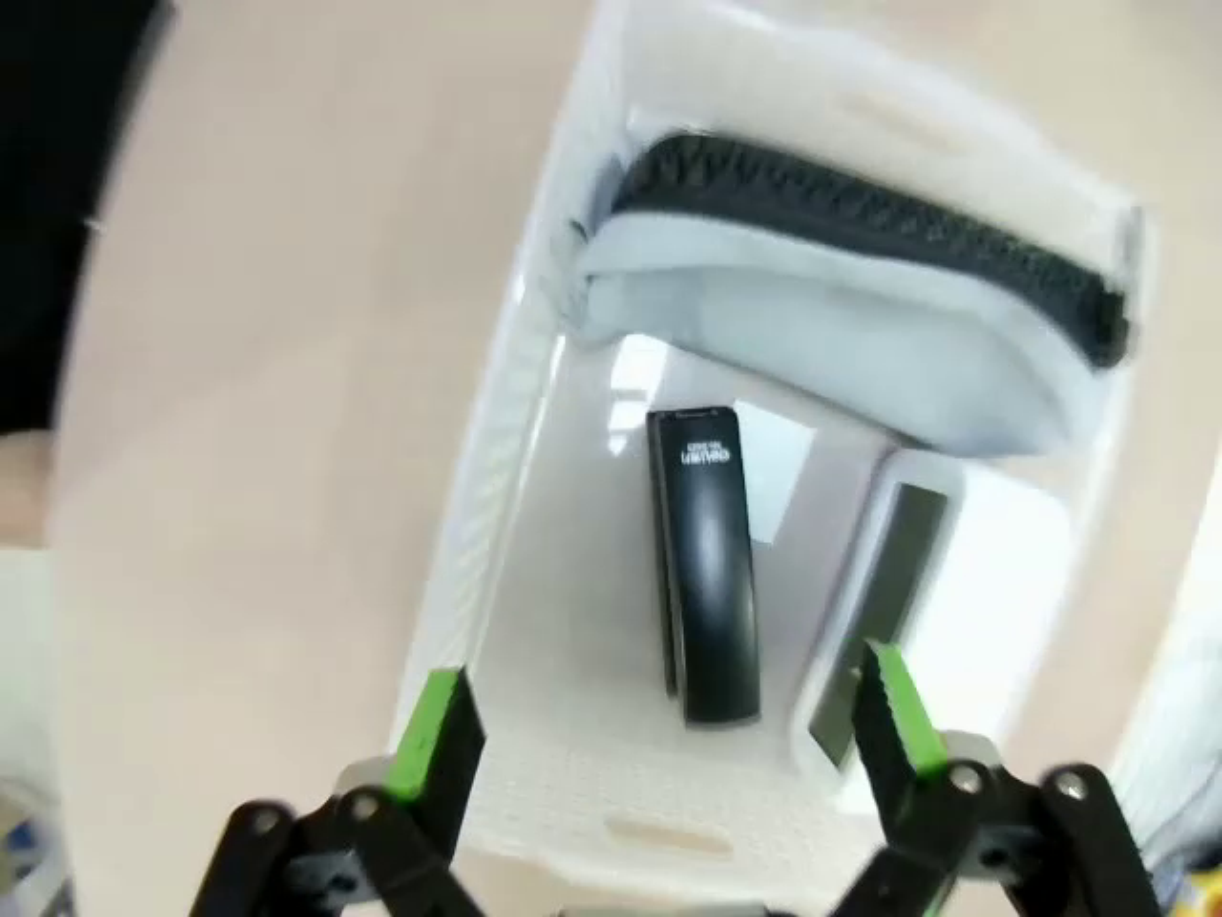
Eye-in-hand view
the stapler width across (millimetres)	34
